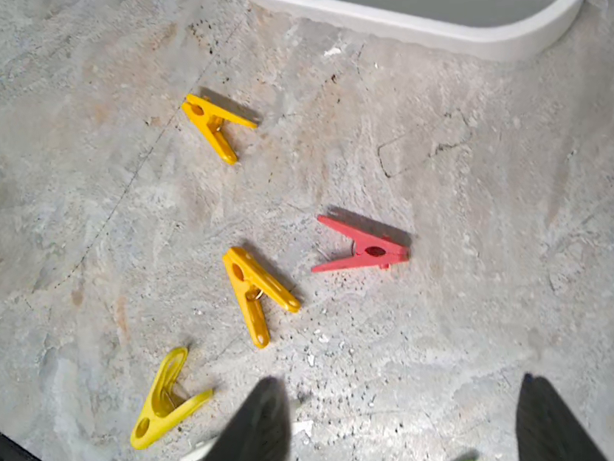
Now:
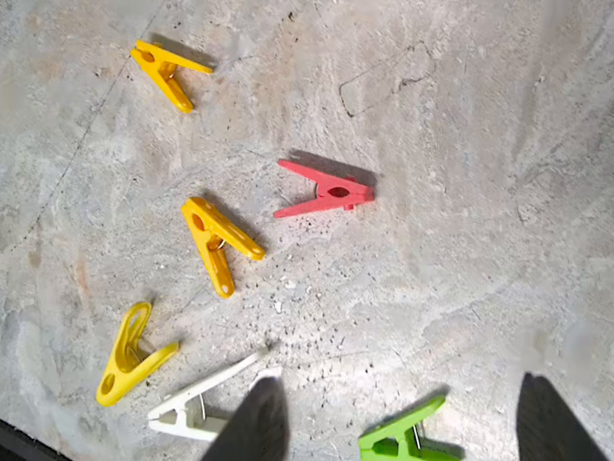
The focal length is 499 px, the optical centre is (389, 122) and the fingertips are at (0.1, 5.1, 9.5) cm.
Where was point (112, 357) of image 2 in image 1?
[148, 401]
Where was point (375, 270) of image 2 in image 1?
[407, 329]
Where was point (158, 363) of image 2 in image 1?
[191, 409]
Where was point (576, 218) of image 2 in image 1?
[607, 290]
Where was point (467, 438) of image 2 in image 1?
out of view
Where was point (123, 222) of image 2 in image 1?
[164, 266]
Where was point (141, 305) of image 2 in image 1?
[178, 350]
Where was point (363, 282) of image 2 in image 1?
[395, 341]
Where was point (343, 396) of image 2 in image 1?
[372, 455]
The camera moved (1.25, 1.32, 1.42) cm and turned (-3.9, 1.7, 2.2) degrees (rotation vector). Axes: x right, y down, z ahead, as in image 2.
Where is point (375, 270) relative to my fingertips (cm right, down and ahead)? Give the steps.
Same point in image 1: (407, 329)
Lens distortion: small
Without the rotation = (407, 329) rotated by (3.9, -1.7, -2.2) degrees = (399, 290)
Shift in x = 399 − 375 = 24 px
Pixels from centre = 399 − 389 = 10 px
Depth = (focal length × move right − pixels from centre × move ahead) / shift = (499 × 1.25 − 10 × 1.42) / 24 = (623.75 − 14.2) / 24 = 609.55 / 24 = 25.4 cm
Right of the camera ≈ -0.7 cm
Down from the camera ≈ 7.0 cm
From the fingertips = (right, down, depth) − fingertips = (-0.7, 7.0, 25.4) − (0.1, 5.1, 9.5) = (-0.8, 1.9, 15.9) cm
Between the fingers? no
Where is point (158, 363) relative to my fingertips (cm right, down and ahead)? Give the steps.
Same point in image 1: (191, 409)
Lens distortion: small
Without the rotation = (191, 409) rotated by (3.9, -1.7, -2.2) degrees = (192, 376)
Shift in x = 192 − 158 = 34 px
Pixels from centre = 192 − 389 = -197 px
Depth = (focal length × move right − pixels from centre × move ahead) / shift = (499 × 1.25 − (-197) × 1.42) / 34 = (623.75 − (-279.74)) / 34 = 903.49 / 34 = 26.6 cm
Right of the camera ≈ -12.4 cm
Down from the camera ≈ 12.0 cm
From the fingertips = (right, down, depth) − fingertips = (-12.4, 12.0, 26.6) − (0.1, 5.1, 9.5) = (-12.5, 6.9, 17.1) cm
Between the fingers? no
